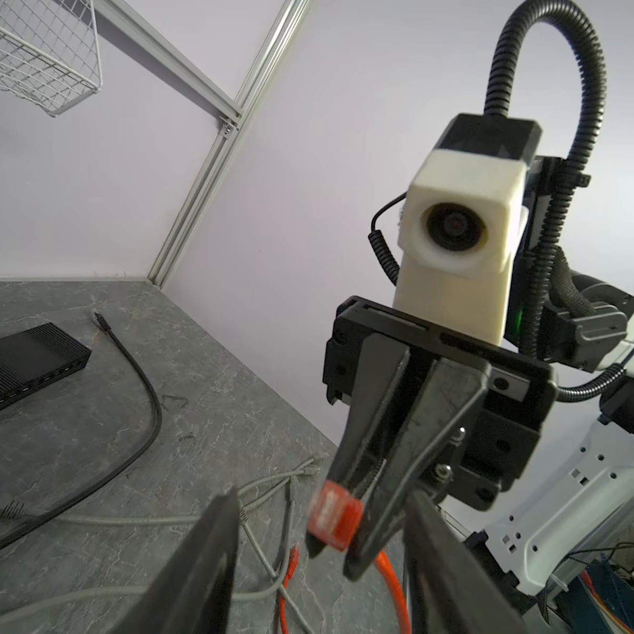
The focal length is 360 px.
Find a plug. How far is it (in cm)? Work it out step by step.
Pixel: (334, 513)
Edges: (312, 501), (356, 529)
Size in the image = sqrt((356 - 312)^2 + (529 - 501)^2) = 52 px
Real size: about 1.5 cm
Distance from the camera = focal length * real size / size in the image = 360 * 1.5 / 52 = 10.4 cm
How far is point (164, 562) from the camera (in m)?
0.342
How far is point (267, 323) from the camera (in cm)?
80.6
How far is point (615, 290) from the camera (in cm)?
23.8
